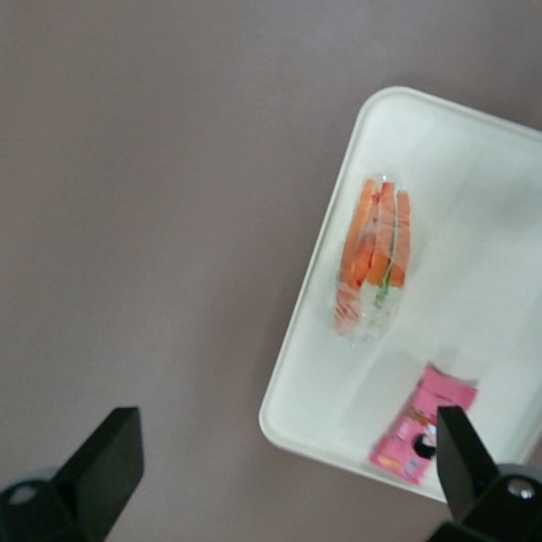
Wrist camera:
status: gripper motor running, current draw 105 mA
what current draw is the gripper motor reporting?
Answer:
it's reporting 105 mA.
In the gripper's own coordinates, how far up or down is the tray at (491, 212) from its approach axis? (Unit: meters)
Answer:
up by 0.04 metres
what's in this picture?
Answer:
a white tray on a plain grey-brown surface holds a clear bag of orange sticks and a pink packet, with two black gripper fingers at the bottom edge.
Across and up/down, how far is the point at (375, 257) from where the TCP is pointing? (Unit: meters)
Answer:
right by 0.05 metres, up by 0.01 metres
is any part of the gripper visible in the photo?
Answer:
yes, its black fingers show at the bottom.
